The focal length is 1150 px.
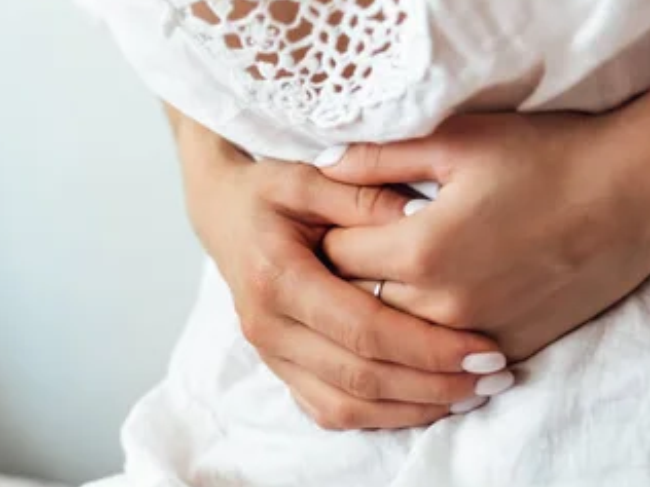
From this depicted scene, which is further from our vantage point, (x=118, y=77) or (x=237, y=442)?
(x=118, y=77)

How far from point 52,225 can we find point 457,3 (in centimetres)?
78

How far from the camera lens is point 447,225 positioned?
1.68ft

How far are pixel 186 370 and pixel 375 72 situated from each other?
29cm

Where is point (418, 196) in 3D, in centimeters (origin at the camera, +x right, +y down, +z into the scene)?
(5, -2, 56)

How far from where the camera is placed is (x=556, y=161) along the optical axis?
50 centimetres

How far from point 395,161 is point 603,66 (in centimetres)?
10

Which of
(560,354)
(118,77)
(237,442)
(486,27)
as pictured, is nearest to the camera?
(486,27)

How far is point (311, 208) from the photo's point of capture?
570mm

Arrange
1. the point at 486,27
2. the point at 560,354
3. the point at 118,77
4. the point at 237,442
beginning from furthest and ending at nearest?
the point at 118,77 > the point at 237,442 > the point at 560,354 > the point at 486,27

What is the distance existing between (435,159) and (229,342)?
8.3 inches

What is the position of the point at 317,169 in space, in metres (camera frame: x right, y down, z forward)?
(0.00, -0.04, 0.57)

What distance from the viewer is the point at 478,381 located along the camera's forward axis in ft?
1.76

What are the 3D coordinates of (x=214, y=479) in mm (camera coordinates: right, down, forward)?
(-60, 129, 635)

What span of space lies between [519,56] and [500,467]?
190 millimetres

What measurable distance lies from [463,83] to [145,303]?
2.32ft

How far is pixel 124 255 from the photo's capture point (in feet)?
3.64

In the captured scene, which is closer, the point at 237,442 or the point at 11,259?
the point at 237,442

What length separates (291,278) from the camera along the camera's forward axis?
1.89 ft

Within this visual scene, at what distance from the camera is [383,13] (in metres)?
0.46

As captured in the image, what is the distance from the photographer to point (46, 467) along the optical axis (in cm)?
130

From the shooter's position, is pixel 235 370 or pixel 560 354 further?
pixel 235 370

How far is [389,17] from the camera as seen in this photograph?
451mm
